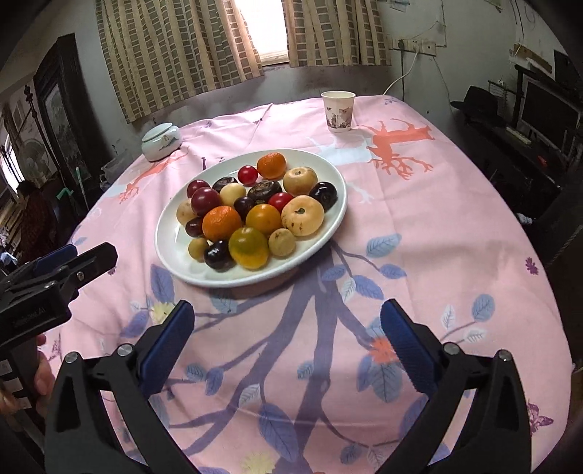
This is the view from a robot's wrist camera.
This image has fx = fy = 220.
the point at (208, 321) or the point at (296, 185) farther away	point at (296, 185)
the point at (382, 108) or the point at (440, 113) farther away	point at (440, 113)
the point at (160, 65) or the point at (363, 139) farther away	point at (160, 65)
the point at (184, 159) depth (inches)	20
